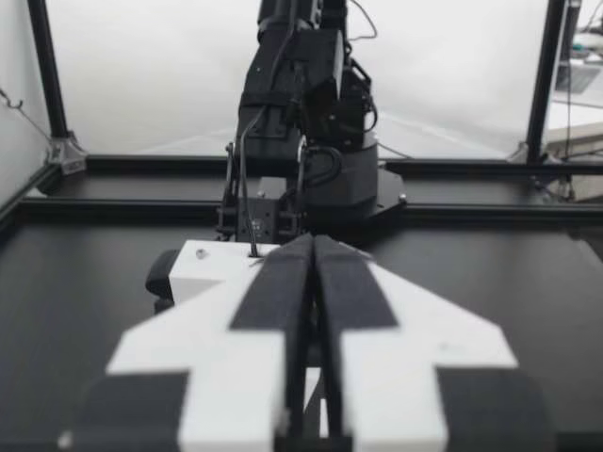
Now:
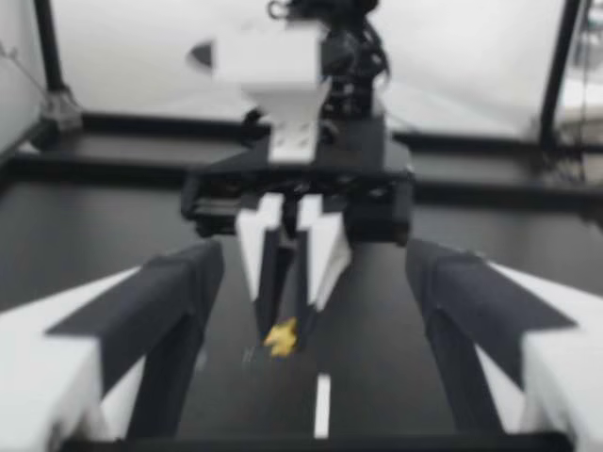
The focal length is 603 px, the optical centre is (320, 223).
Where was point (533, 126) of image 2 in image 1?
[521, 149]
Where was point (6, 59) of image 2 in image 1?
[12, 110]
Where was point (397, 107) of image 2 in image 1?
[390, 139]
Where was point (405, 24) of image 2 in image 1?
[392, 58]
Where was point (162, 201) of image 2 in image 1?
[165, 238]
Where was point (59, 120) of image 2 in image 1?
[64, 164]
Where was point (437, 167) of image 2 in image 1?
[429, 193]
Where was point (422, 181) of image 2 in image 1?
[415, 207]
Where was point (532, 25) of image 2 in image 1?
[514, 53]
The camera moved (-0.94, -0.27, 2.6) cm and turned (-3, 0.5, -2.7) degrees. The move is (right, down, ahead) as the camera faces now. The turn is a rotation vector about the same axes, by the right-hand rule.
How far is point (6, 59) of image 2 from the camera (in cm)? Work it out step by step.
In image 1: (12, 110)
Lens distortion: small
With the camera's turn undone = (12, 110) rotated by (3, -0.5, 2.7) degrees = (8, 62)
Disparity in y = 62 - 59 = 3 px, too small to triangulate
Depth by eye ≈ 76.2 cm
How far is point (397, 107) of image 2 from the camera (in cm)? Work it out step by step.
In image 1: (390, 139)
Lens distortion: small
With the camera's turn undone = (390, 139) rotated by (3, -0.5, 2.7) degrees = (390, 110)
Disparity in x = 390 - 397 = -7 px, too small to triangulate
Depth by eye ≈ 100.4 cm
